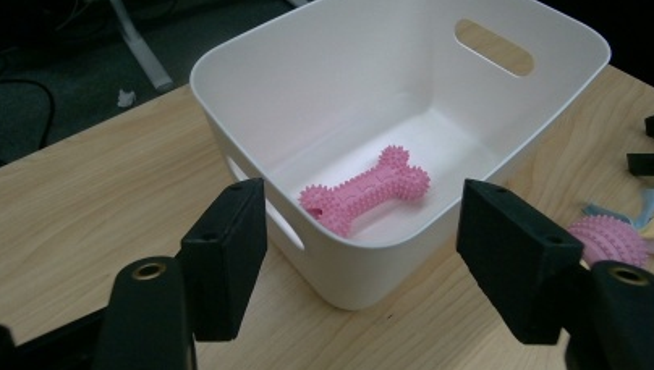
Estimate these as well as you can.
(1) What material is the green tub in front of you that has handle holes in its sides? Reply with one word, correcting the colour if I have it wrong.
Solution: White
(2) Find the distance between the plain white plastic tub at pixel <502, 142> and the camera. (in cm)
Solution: 35.7 centimetres
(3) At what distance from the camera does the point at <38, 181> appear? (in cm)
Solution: 34.2 centimetres
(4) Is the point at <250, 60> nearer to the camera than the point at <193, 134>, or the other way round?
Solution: the point at <250, 60>
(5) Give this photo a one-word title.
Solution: Bone
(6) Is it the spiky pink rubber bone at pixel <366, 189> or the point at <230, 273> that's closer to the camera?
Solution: the point at <230, 273>
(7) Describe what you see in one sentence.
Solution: A white plastic tub with a spiky pink bone-shaped toy inside sits on a light wooden table between two dark gripper fingers, with a pink textured object off to the right.
